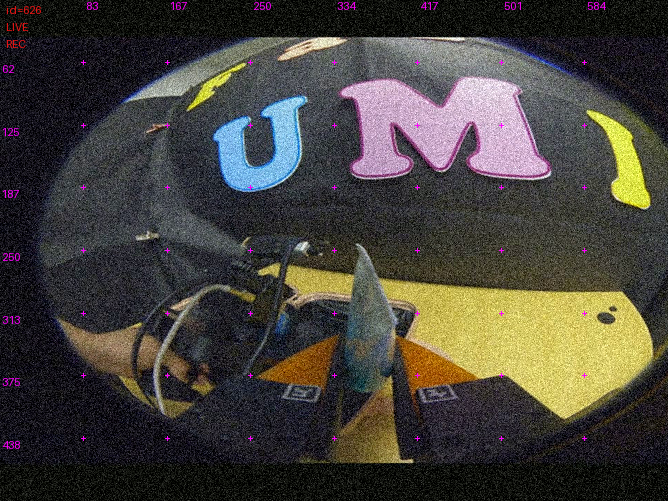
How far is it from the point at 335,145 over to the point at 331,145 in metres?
around 0.008 m
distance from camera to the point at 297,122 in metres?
around 0.417 m
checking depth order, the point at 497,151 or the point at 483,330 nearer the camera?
the point at 497,151
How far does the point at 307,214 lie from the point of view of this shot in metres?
around 0.521 m
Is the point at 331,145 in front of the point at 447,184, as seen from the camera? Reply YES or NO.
NO
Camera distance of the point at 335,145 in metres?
around 0.402 m
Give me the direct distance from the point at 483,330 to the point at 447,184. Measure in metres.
around 0.297 m
